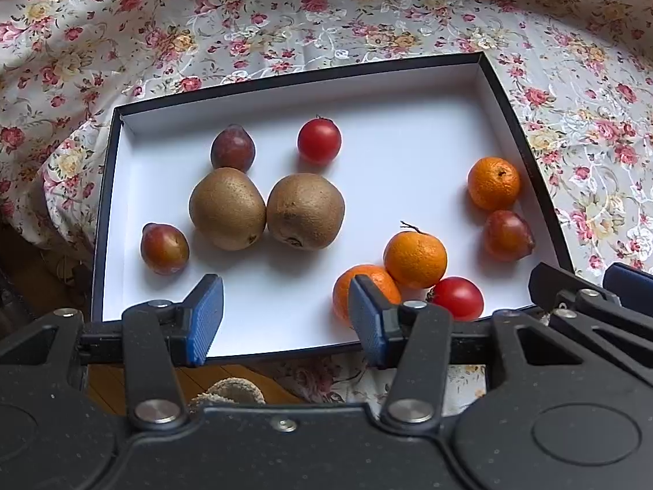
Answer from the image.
From the camera's view, is it untrue that the red tomato seen at [318, 139] is not to the right of the orange seen at [494, 184]?
Options: no | yes
no
For someone opposite the camera, to bring the red tomato seen at [318, 139] closer to the orange seen at [494, 184], should I say move it to your left or right?
Options: left | right
left
